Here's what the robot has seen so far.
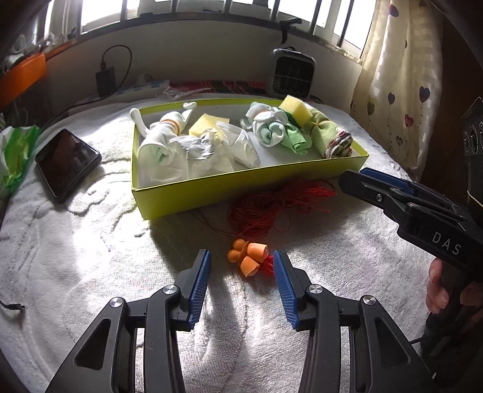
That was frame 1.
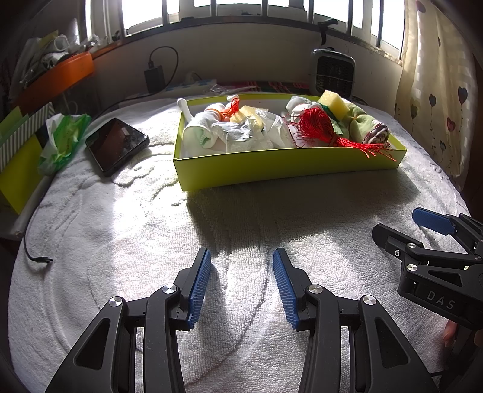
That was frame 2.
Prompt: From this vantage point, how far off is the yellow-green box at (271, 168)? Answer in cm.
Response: In camera coordinates, the yellow-green box at (271, 168) has a depth of 15.3 centimetres.

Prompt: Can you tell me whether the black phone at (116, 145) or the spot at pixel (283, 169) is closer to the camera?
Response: From the camera's viewpoint, the closer of the black phone at (116, 145) and the spot at pixel (283, 169) is the spot at pixel (283, 169).

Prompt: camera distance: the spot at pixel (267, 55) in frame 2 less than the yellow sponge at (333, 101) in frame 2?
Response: No.

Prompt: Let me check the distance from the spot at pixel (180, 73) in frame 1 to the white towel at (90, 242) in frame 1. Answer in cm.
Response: The spot at pixel (180, 73) in frame 1 and the white towel at (90, 242) in frame 1 are 47.9 centimetres apart.

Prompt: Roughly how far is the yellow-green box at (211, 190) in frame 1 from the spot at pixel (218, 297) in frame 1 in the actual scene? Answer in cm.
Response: The yellow-green box at (211, 190) in frame 1 and the spot at pixel (218, 297) in frame 1 are 7.7 centimetres apart.

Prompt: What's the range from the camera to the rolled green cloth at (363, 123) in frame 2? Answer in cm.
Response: The rolled green cloth at (363, 123) in frame 2 is at a depth of 18.4 centimetres.

